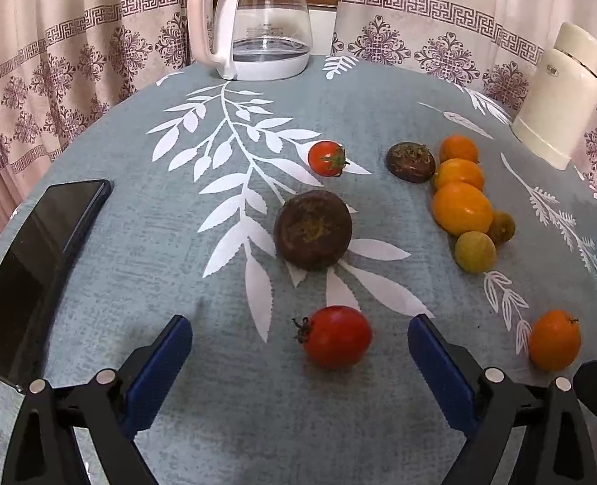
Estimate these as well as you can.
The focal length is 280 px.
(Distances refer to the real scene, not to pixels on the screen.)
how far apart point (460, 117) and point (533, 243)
22.2 centimeters
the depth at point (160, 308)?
12.6 centimeters
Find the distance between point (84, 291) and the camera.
12.3 centimeters
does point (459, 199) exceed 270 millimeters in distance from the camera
No
